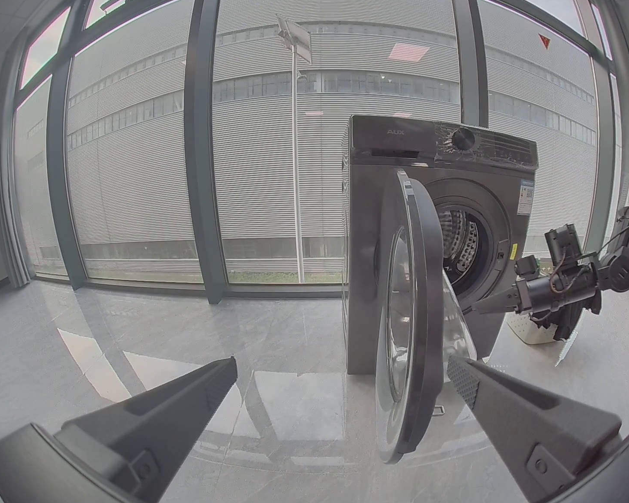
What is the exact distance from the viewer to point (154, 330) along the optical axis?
100.6 centimetres

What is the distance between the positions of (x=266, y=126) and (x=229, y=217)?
54.7 cm

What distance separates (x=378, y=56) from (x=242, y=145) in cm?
86.7

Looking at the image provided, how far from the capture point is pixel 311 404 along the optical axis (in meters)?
0.65

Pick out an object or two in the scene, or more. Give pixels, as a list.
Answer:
- open door [416,323]

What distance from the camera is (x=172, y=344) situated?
919 millimetres

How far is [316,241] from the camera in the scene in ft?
4.16

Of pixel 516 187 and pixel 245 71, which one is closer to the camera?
pixel 516 187

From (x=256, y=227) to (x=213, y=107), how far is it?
72.3 centimetres

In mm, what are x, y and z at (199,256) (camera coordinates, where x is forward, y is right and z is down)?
(1177, -635, 27)

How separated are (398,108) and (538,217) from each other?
4.076 ft

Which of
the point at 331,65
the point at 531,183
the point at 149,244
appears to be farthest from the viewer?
the point at 149,244

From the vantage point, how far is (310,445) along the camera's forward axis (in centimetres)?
51.2

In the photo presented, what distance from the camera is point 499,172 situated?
0.47m

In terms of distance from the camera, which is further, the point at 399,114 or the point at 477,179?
the point at 399,114

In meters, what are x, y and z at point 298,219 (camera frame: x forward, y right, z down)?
(1.230, -0.090, -0.175)

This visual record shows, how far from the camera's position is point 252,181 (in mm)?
1184

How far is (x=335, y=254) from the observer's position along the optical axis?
1286mm
